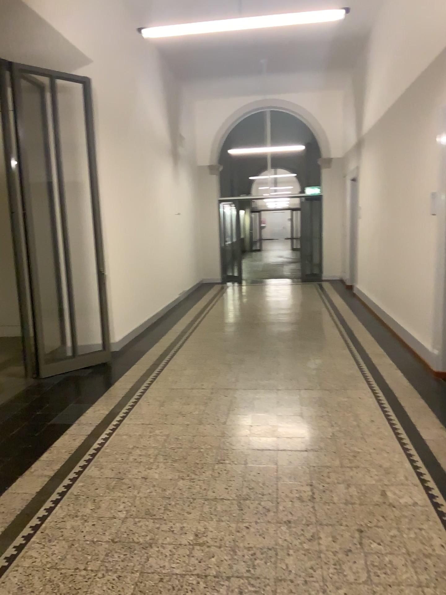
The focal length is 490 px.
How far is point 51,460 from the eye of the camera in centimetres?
324

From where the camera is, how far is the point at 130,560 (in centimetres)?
227

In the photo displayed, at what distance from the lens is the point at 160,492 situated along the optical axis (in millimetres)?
2814

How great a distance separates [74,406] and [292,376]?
6.67 feet

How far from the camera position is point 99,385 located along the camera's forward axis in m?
4.71

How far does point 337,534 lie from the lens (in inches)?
93.8

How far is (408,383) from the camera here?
14.5 ft

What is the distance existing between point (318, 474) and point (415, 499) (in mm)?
554

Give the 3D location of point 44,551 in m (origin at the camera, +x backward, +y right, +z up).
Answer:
(-2.36, -0.85, -1.24)

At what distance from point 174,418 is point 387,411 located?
167cm

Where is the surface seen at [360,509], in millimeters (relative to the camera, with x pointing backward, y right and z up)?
(-2590, 725, -1145)

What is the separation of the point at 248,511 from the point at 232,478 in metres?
0.35

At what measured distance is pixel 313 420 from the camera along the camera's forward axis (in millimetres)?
3736

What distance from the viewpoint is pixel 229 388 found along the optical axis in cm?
452

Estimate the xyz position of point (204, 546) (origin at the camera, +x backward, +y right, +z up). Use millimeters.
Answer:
(-2342, -84, -1212)

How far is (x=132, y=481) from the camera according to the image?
2.95m
